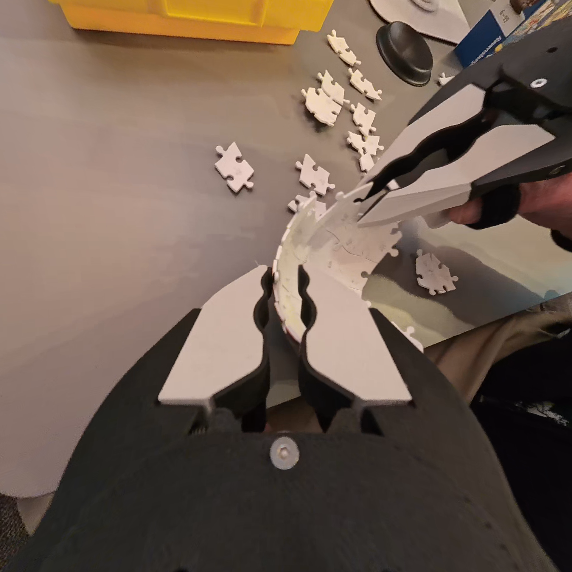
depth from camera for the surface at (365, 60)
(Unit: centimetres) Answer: about 28.3 cm
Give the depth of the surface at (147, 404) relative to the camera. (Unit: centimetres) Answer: about 6.2 cm
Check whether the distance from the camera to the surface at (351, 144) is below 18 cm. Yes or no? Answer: no
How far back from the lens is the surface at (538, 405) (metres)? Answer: about 0.195 m
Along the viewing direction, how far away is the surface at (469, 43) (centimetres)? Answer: about 35.4 cm
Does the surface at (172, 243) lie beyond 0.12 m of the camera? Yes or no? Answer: yes
